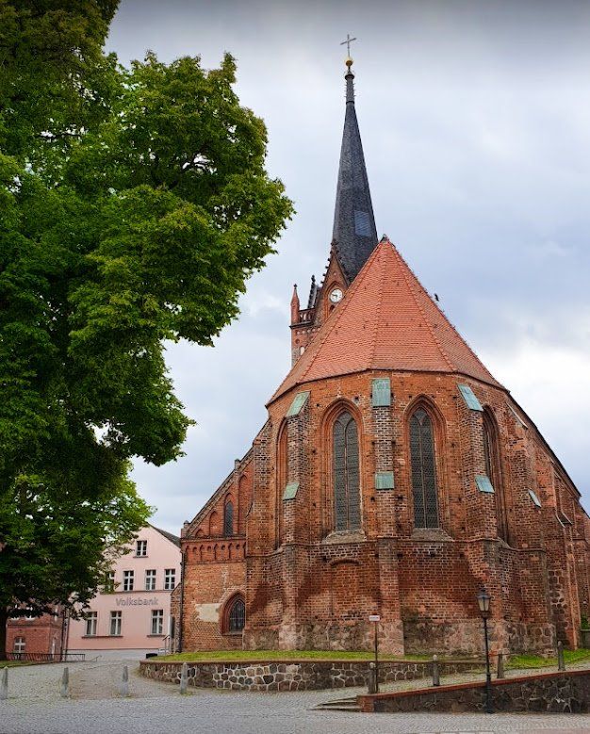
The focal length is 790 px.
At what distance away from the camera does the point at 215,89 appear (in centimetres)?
1348

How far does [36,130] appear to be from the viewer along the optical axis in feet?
42.9

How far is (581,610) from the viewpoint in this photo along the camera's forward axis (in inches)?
1233

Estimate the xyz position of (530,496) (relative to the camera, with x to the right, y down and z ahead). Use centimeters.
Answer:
(719, 395, 2414)

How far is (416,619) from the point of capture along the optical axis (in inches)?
839

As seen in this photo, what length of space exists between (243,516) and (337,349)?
949 centimetres

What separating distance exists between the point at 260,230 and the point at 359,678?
10.8m

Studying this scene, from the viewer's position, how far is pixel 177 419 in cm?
1492

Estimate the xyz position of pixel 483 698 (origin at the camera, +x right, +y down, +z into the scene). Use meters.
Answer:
(3.72, 6.56, 15.62)

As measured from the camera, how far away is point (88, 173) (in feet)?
42.6

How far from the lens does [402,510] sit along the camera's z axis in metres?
22.4

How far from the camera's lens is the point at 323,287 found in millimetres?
39094

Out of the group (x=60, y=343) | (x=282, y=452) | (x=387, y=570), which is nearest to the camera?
(x=60, y=343)

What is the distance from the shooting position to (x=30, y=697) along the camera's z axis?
16.4m

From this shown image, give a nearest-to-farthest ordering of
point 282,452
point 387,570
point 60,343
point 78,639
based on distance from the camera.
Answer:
1. point 60,343
2. point 387,570
3. point 282,452
4. point 78,639

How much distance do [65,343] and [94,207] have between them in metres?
2.23

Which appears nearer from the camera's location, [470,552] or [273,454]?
[470,552]

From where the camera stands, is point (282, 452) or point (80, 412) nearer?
point (80, 412)

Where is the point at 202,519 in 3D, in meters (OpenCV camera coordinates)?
(-3.71, 6.11, 31.61)

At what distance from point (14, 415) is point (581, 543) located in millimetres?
27648

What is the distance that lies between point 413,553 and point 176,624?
12.7 metres

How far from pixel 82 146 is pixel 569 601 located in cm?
1971

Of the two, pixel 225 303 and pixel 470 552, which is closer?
pixel 225 303
